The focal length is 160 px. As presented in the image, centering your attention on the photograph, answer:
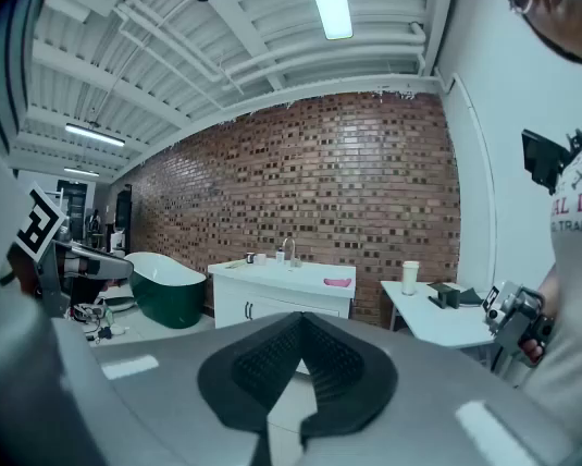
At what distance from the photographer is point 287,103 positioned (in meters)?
1.535

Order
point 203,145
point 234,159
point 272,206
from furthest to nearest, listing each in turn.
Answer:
point 203,145
point 234,159
point 272,206

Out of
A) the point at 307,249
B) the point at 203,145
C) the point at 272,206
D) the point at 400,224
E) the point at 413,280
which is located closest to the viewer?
the point at 413,280

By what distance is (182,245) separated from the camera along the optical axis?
2.090 meters

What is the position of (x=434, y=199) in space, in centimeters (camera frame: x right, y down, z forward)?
(114.4, -26.6, 103.0)

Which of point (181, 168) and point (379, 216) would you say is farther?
point (181, 168)

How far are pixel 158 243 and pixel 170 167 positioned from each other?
126.3 cm

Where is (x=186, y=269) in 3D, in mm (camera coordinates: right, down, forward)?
(-1378, 478, 1980)

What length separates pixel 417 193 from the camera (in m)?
1.086

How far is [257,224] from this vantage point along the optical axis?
1612mm

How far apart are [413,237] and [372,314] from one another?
70.7 centimetres

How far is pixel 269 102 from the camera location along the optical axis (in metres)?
1.586

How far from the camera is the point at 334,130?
1.343 metres

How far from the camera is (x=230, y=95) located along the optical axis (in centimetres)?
185.4

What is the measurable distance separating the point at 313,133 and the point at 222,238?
1455 mm

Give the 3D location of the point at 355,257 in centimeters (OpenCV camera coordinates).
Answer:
(51.6, 20.0, 126.3)

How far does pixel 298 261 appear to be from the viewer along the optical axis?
135.9 centimetres

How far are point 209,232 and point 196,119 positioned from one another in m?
2.097

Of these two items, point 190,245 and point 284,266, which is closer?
point 284,266

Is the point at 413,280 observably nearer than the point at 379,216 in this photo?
Yes

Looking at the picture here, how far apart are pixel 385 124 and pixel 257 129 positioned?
133.0 cm

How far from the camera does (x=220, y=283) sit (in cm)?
117.6

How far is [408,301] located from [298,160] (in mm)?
1395
